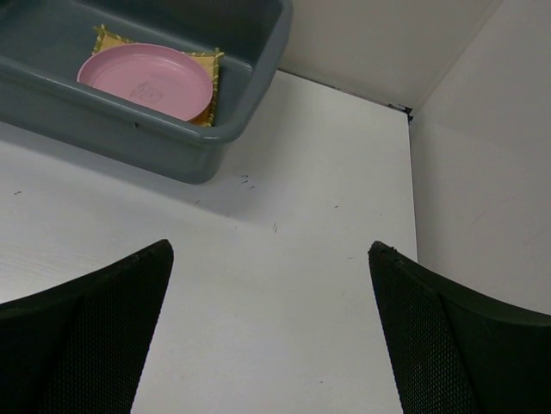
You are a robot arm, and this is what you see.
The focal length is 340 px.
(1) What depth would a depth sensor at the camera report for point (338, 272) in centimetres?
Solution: 48.5 centimetres
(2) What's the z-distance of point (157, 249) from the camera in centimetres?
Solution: 13.2 centimetres
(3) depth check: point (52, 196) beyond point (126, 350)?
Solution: yes
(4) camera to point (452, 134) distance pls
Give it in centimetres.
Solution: 58.8 centimetres
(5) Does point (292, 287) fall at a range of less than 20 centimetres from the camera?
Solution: no
